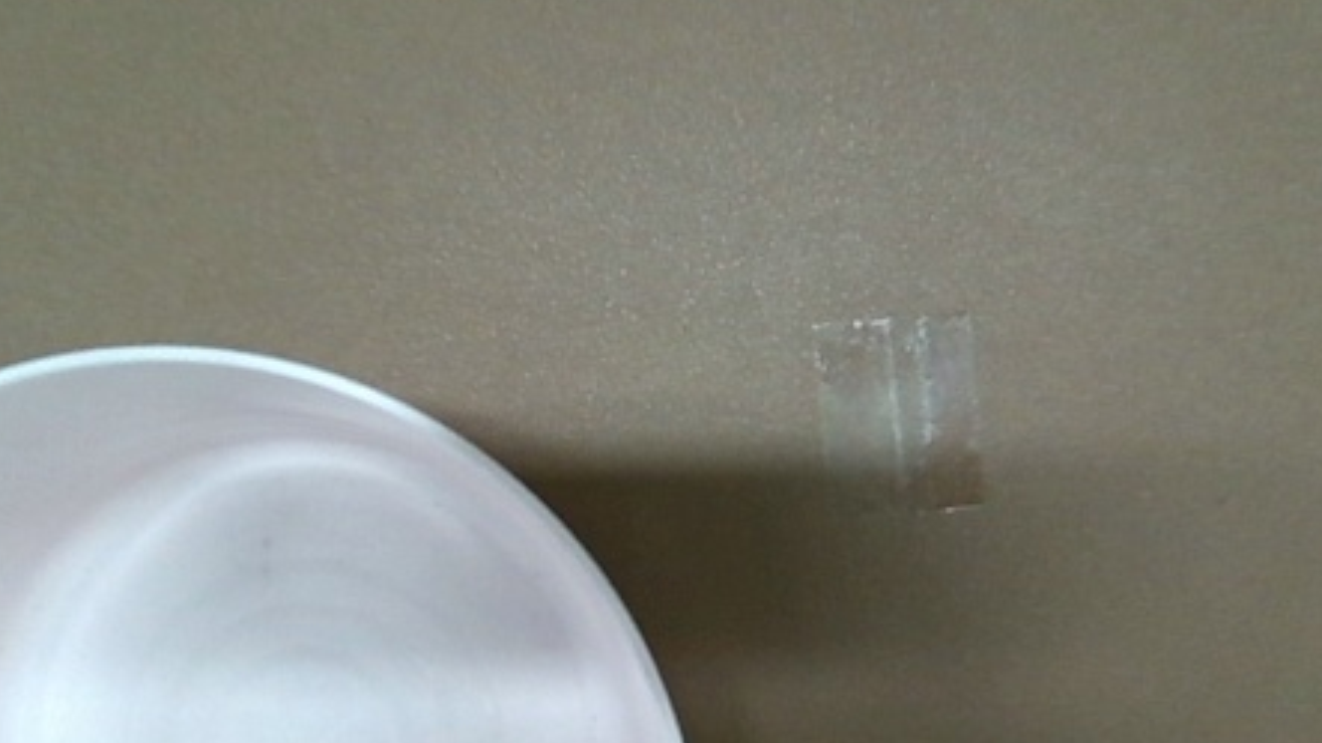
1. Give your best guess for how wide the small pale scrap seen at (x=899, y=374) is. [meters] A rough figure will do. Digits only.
0.02
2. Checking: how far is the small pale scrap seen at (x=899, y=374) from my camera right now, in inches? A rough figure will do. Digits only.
7
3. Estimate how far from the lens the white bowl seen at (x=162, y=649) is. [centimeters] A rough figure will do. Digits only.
17
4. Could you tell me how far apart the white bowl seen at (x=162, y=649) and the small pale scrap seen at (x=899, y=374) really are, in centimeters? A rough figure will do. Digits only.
12
